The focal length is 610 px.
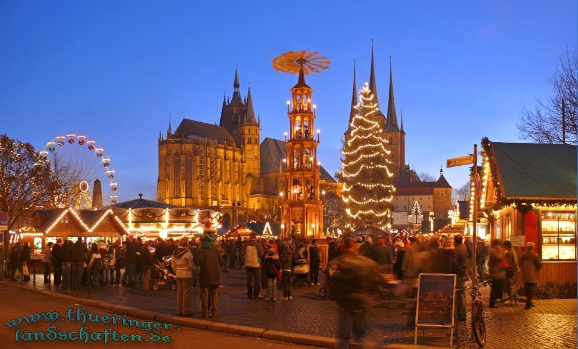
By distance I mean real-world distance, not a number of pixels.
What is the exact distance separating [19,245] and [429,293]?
19924 mm

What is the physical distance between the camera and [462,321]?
11.7 m

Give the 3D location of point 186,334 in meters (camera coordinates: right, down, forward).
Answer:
(-1.80, 2.82, 10.77)

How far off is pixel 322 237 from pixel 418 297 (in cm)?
2487

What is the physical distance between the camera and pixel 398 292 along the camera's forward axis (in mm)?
8156

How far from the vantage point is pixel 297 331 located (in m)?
10.8

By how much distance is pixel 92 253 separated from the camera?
20.1 m

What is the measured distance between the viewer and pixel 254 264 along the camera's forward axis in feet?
51.6

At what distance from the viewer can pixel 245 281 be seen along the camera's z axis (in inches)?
909

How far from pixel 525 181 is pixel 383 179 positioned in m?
37.3

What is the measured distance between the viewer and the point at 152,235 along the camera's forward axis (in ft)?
106

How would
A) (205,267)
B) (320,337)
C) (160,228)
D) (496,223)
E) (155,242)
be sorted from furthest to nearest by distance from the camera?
(160,228)
(155,242)
(496,223)
(205,267)
(320,337)

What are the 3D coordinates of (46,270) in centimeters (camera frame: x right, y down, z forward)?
(-857, 342, 2173)

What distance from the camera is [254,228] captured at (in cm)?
4125

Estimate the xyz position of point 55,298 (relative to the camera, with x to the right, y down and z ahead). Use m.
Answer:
(-6.41, 3.41, 16.84)

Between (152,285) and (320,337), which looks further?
(152,285)

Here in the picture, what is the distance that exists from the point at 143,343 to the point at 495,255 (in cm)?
748

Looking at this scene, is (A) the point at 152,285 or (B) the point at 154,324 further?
(A) the point at 152,285

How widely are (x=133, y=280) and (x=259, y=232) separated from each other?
22.0 metres

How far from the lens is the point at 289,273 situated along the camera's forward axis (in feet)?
51.8

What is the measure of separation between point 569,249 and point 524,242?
1563 millimetres

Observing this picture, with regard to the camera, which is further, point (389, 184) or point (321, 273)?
point (389, 184)

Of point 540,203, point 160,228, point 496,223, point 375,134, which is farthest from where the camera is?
point 375,134
